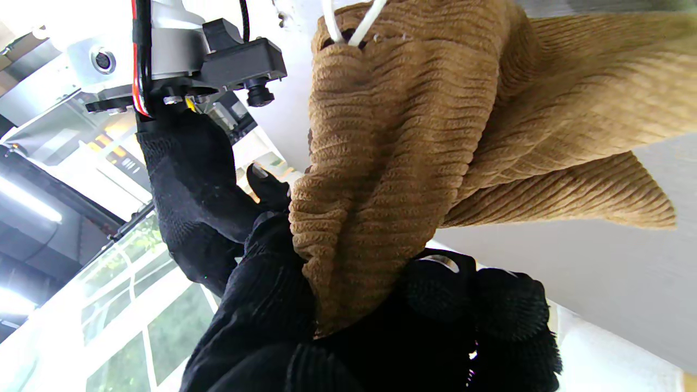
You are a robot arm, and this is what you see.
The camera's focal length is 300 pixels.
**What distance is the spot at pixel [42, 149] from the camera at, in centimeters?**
250 centimeters

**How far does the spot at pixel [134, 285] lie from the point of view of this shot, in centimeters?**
84 centimeters

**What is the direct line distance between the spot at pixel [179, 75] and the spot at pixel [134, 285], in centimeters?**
89 centimeters

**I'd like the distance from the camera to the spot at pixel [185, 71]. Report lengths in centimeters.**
16 centimeters

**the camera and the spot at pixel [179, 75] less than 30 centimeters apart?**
yep

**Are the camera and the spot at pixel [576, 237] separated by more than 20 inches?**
nope

